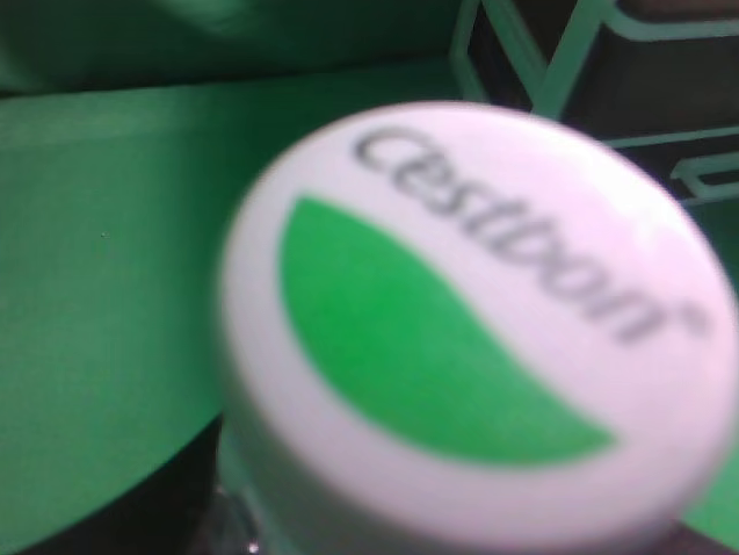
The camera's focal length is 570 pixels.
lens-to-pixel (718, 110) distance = 16 inches
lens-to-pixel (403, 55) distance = 24 inches
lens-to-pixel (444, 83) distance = 23 inches
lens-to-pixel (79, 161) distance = 20 inches
